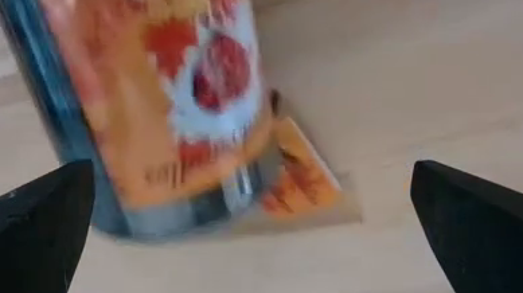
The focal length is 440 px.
Say whether the fallen tin at column 149, row 62 is left of the gripper. Write 1 for yes and 0 for no. 1
